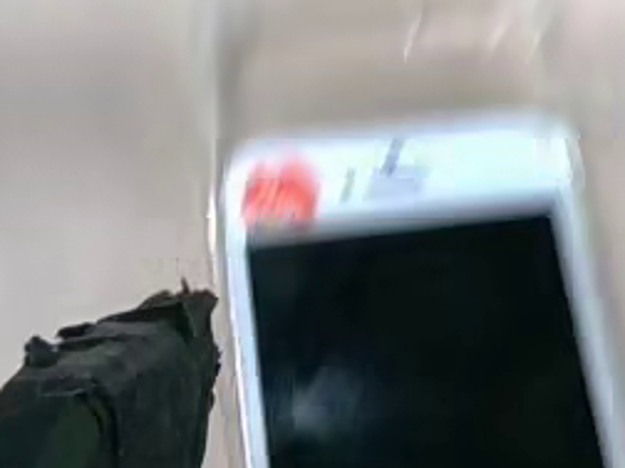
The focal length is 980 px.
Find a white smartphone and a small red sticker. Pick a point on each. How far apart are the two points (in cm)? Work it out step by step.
White smartphone: pixel (363, 288), depth ≈ 15.0 cm
Small red sticker: pixel (286, 189), depth ≈ 15.2 cm
Gap across the image ≈ 2.0 cm
Depth gap = 15.2 − 15.0 = 0.2 cm
Total distance = √(gap across the image² + depth gap²) = √(2.0² + 0.2²) = 2.0 cm
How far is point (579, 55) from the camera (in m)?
0.167
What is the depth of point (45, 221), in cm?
14.8
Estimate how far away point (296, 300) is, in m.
0.148
